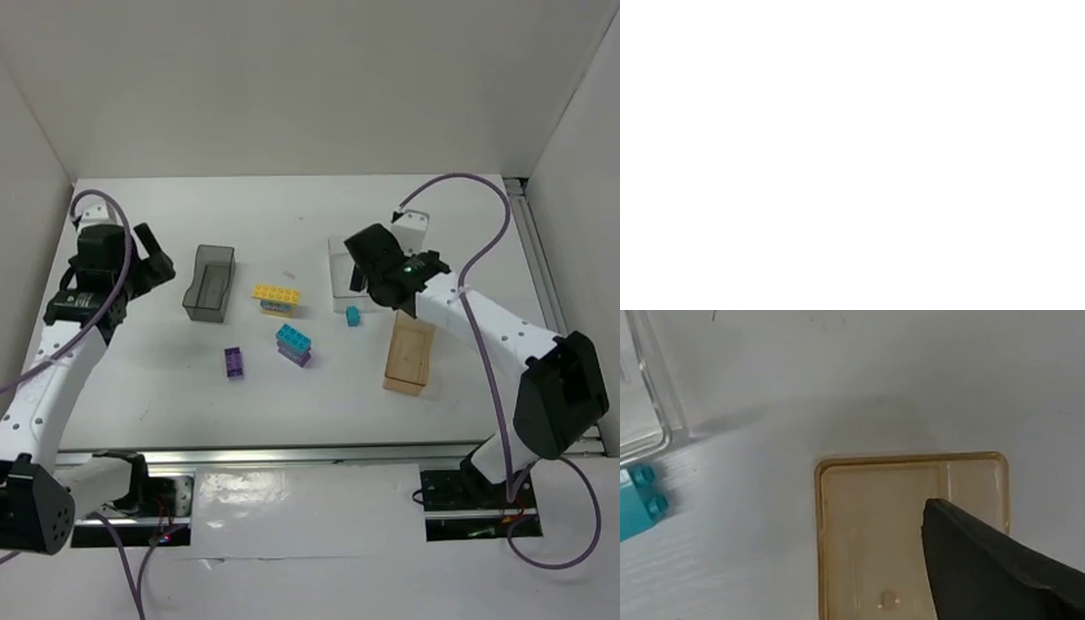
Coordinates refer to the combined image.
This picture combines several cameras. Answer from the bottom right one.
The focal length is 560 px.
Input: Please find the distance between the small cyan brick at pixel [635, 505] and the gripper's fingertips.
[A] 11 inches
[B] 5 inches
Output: B
